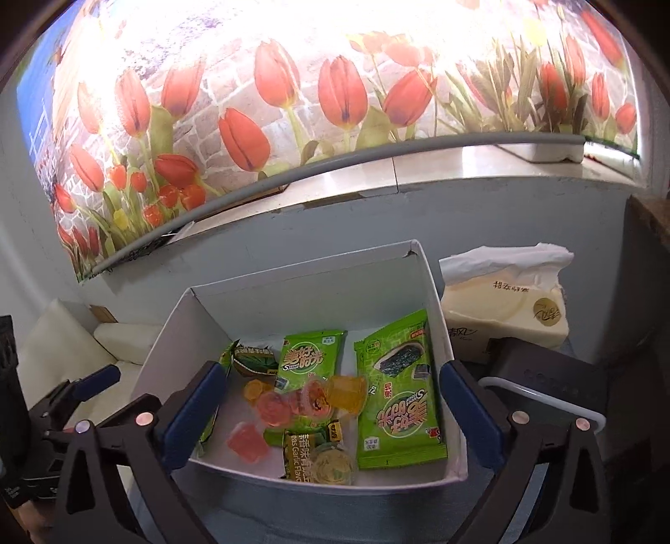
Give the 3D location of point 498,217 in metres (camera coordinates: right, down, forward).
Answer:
(0.248, -0.107, 0.311)

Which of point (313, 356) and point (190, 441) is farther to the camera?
point (313, 356)

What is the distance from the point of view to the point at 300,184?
0.439 m

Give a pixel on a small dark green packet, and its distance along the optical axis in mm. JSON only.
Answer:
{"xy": [256, 360], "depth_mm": 293}

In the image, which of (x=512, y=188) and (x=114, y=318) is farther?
(x=114, y=318)

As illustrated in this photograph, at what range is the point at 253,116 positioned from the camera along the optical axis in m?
0.269

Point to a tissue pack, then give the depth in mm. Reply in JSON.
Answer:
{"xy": [503, 310], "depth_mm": 189}

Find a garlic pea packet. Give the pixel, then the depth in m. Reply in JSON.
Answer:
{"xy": [302, 456], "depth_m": 0.193}

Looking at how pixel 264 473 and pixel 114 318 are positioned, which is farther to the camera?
pixel 114 318

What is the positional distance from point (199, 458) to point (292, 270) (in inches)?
10.09

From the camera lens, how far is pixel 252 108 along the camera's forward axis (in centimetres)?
26.1

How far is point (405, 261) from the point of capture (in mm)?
245

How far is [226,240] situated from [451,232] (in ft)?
1.254

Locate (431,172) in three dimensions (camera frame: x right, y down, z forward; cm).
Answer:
(14.9, -17.2, 33.0)

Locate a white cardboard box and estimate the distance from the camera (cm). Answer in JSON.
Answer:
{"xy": [168, 347], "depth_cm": 25.2}

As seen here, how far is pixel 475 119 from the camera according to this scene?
0.244 metres

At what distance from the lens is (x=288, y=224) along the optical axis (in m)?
0.399

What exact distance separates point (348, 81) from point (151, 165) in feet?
1.084

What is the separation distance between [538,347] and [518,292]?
0.055m

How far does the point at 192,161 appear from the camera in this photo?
0.313 meters

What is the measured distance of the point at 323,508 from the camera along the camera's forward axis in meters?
0.175
